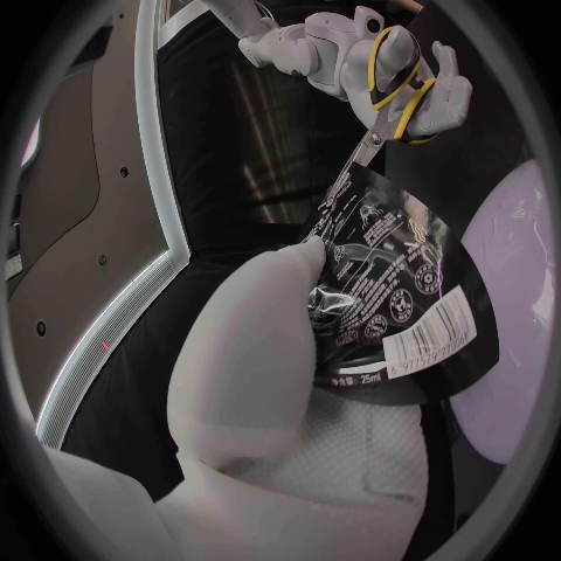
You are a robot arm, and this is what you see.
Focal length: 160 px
Q1. Which is the closer of the two, the spot at pixel (173,242) or the spot at pixel (313,160)? Tell me briefly.
A1. The spot at pixel (313,160) is closer to the camera.

Q2. The spot at pixel (220,165): more than 0.75 meters from the lens or not? (yes/no)
A2. Yes

Q3. At what distance from the camera does the spot at pixel (198,224) appear? Tell me briefly.
A3. I'd say 1.306 meters.

